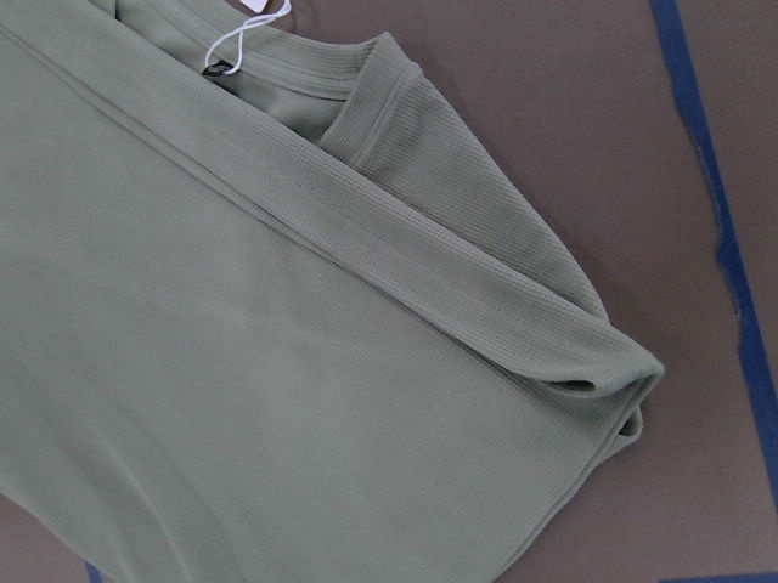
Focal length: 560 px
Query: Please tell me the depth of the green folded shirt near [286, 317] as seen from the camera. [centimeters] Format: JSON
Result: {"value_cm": 29.5}
